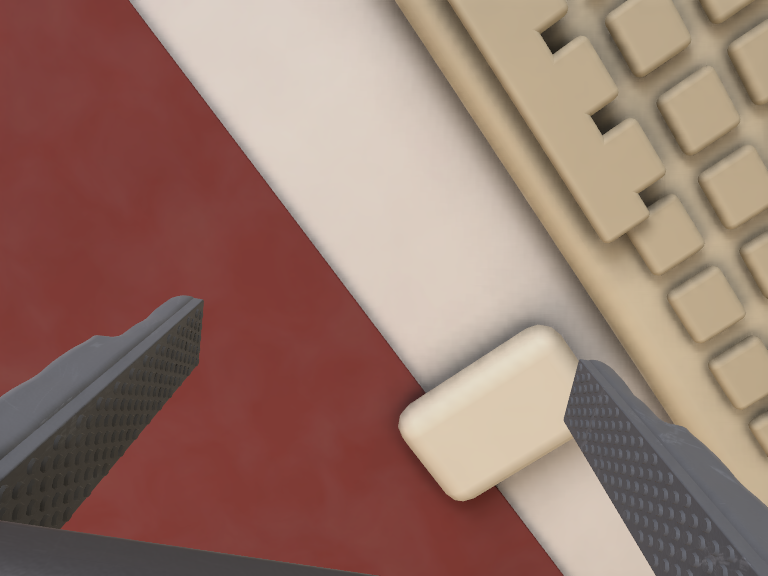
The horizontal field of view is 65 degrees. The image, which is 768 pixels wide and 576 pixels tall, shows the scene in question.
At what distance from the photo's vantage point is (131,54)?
0.31 m

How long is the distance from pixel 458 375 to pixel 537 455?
0.211 feet

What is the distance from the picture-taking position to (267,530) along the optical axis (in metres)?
0.39

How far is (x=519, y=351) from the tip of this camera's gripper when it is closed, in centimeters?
14.4

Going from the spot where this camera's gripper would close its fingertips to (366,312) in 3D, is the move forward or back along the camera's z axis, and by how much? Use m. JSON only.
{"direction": "forward", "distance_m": 0.144}

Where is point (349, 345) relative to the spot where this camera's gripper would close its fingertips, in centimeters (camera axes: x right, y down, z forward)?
(-2.2, 0.9, 14.6)

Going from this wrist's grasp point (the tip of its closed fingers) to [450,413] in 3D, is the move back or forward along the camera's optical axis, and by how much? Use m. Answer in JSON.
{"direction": "forward", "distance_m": 0.130}

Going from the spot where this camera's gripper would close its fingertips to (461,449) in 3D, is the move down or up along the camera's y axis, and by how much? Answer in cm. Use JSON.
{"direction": "down", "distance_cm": 6.7}

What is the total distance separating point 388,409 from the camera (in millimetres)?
362

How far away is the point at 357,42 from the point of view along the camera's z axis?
1.031 feet

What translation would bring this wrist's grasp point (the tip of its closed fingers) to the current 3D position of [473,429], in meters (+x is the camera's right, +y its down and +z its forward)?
(0.049, 0.055, 0.131)

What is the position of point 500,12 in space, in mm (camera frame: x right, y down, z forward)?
(53, -125, 271)

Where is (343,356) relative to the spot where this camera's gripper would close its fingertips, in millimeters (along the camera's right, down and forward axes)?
(-25, 15, 147)

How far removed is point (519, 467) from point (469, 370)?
6.4cm

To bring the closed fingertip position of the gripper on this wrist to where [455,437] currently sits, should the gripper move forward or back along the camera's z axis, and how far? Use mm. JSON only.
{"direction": "forward", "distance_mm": 133}

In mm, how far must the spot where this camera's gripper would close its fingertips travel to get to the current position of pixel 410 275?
143

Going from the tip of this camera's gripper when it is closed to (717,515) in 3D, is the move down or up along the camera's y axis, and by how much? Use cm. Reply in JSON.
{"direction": "down", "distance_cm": 2.1}

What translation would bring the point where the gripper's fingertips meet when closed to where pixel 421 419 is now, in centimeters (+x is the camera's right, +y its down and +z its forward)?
(2.0, 5.0, 13.3)

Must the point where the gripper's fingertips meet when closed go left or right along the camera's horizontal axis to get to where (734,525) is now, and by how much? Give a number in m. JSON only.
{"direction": "right", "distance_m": 0.068}

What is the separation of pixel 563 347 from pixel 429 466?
10.3cm
